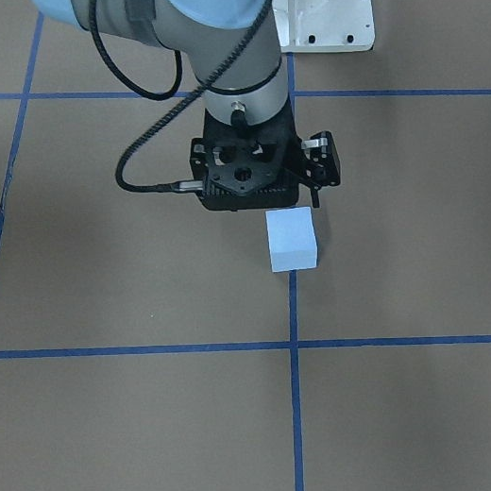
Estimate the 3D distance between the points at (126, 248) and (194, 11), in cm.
49.0
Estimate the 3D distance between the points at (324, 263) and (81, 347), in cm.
32.6
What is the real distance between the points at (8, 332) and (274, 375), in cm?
33.9
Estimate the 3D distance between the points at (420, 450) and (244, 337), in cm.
26.2
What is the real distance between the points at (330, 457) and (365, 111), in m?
0.515
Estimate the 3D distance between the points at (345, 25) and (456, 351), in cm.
55.1
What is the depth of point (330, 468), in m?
0.776
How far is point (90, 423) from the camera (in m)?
0.782
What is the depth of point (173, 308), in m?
0.844
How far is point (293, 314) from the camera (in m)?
0.851
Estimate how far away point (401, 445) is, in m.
0.785
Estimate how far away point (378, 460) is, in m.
0.781
